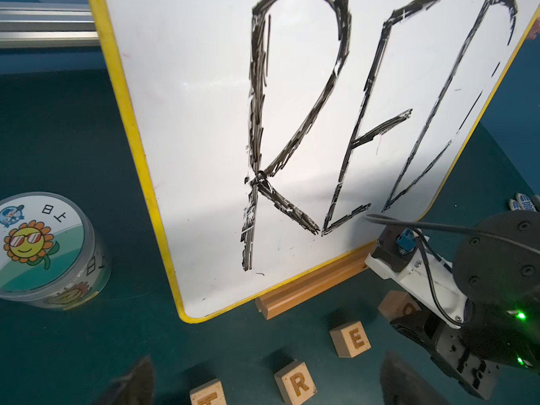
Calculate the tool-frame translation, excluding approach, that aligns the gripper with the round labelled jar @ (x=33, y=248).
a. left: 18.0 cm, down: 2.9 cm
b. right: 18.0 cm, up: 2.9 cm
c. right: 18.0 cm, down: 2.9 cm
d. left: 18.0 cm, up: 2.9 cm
a
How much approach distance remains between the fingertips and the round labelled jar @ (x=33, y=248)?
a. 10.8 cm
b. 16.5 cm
a
